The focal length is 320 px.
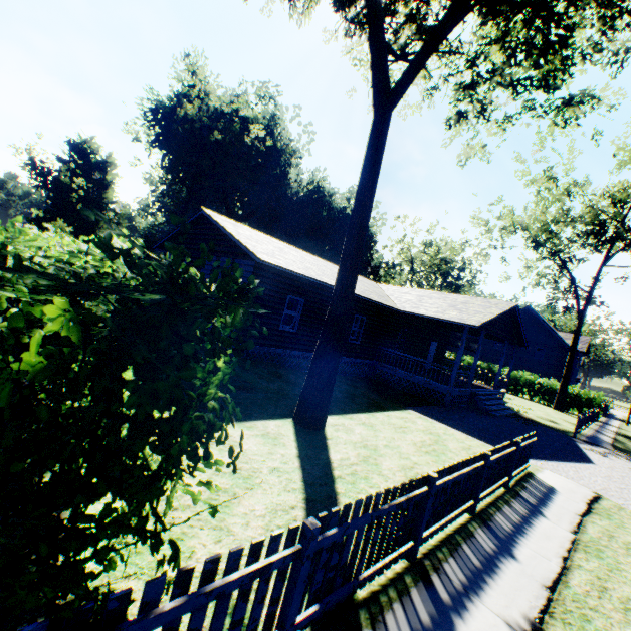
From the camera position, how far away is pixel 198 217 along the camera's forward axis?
55.7ft

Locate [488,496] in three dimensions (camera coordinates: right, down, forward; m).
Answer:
(4.03, 4.21, 7.49)

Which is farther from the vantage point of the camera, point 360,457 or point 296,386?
point 296,386

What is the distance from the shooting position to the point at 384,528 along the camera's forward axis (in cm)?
400

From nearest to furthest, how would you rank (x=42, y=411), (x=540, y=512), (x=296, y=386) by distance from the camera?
(x=42, y=411) → (x=540, y=512) → (x=296, y=386)

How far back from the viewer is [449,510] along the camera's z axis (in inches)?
221

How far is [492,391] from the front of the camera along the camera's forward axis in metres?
21.1

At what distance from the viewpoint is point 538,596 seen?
4.49 meters

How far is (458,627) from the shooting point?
366 cm

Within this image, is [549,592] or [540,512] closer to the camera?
[549,592]

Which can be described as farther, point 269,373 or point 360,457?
point 269,373

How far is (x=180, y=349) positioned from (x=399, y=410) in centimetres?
1299

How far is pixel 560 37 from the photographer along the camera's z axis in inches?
294

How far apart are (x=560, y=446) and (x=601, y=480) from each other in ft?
13.6

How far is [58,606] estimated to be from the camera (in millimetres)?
1611

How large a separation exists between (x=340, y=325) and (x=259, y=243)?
25.3ft

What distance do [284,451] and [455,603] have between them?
395cm

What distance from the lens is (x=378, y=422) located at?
36.3 feet

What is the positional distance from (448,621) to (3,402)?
4837mm

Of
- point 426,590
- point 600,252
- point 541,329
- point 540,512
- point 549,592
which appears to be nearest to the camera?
point 426,590

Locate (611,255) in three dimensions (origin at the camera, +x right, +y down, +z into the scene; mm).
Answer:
(24632, -4992, 26656)

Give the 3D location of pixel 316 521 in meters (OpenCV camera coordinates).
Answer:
(0.00, 1.87, 2.93)

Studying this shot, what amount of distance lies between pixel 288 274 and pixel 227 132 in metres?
27.9
